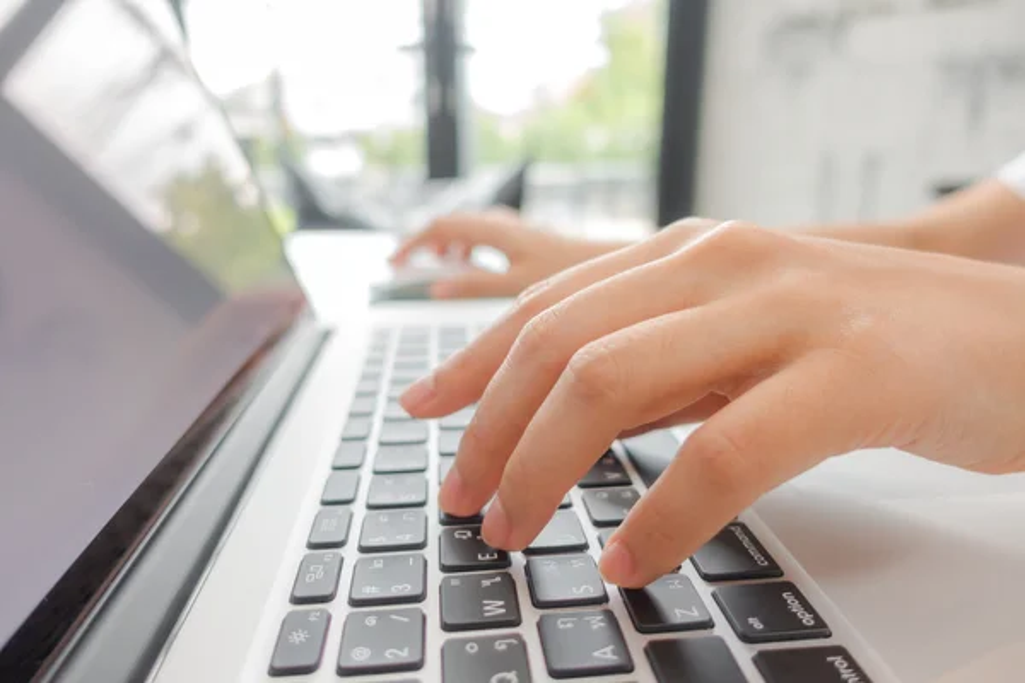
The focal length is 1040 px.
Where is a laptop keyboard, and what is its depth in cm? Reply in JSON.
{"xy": [515, 583], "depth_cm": 18.0}
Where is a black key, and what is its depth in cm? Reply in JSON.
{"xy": [769, 612], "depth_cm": 17.0}
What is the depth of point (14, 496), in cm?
16.9
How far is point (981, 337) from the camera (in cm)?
19.5
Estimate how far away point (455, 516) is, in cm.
20.5
